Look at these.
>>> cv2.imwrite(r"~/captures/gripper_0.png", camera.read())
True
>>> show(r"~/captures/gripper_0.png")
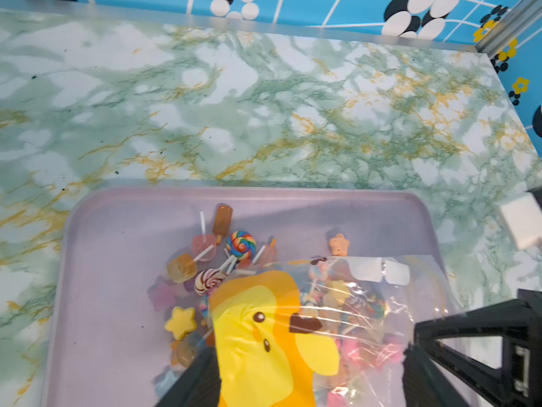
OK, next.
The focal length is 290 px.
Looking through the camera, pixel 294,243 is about 31 cm away.
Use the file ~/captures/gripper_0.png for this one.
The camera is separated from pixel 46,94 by 29 cm.
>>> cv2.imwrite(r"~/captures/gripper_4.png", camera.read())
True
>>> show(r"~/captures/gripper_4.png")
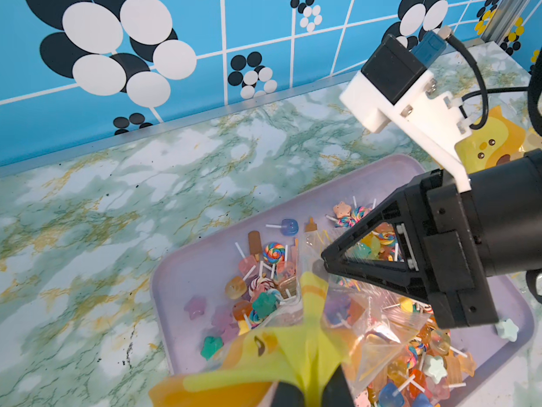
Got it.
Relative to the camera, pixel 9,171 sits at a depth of 42 cm.
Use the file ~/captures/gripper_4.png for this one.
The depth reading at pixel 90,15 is 35 cm.
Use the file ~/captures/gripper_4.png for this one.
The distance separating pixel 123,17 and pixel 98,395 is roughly 38 cm.
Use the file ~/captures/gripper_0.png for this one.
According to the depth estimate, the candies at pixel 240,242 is 29 cm from the camera.
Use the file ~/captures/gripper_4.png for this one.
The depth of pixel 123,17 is 36 cm.
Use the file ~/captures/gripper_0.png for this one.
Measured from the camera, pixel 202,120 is 33 cm away.
